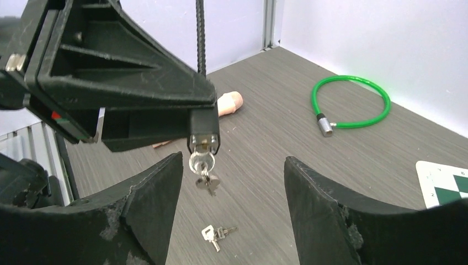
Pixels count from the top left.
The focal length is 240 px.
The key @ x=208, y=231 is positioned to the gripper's left.
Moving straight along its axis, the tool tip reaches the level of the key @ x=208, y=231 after 3.9cm.
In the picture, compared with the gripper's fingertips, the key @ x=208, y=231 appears lower.
